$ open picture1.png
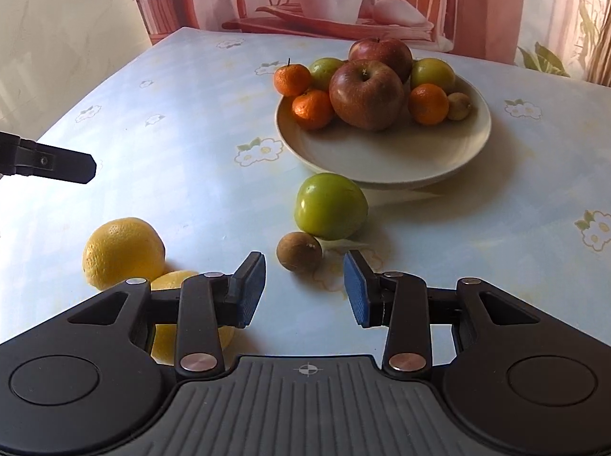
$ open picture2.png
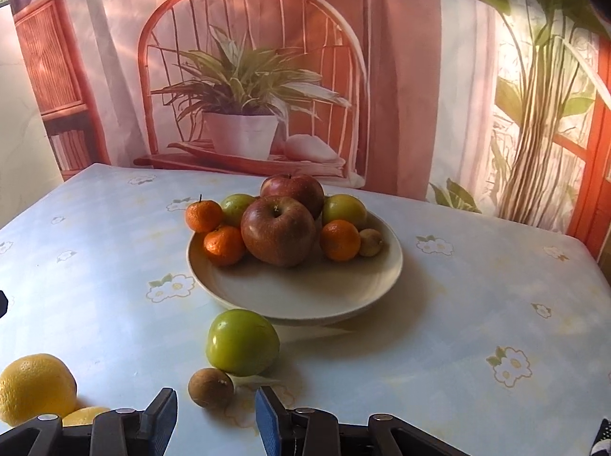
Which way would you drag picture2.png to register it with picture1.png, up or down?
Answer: Up
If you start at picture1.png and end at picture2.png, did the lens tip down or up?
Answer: Up
